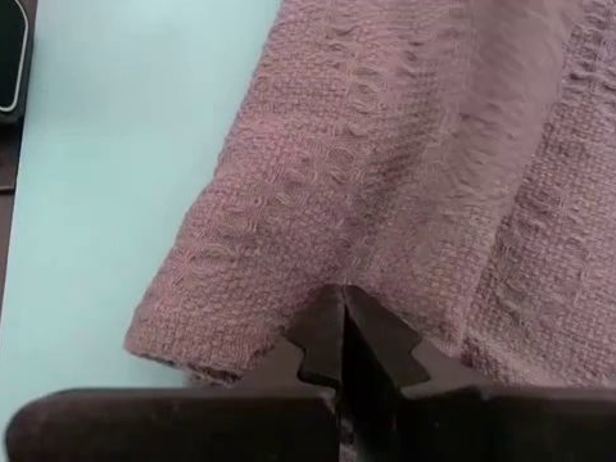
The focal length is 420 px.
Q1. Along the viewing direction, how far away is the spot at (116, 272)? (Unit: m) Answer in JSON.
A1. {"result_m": 0.118}

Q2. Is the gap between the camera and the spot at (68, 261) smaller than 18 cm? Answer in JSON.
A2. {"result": true}

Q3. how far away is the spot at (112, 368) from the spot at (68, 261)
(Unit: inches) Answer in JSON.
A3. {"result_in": 1.3}

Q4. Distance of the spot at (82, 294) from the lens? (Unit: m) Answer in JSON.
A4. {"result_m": 0.116}

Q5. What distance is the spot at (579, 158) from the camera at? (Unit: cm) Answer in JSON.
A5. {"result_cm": 12.9}

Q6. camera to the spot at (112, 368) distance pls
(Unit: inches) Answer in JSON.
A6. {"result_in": 4.4}

